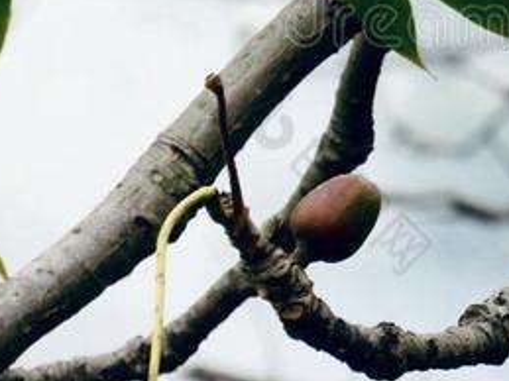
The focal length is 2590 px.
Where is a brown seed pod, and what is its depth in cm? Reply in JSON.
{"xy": [337, 218], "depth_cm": 78.0}
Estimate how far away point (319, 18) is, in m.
0.836
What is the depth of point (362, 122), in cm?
95.5
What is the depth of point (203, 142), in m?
0.815
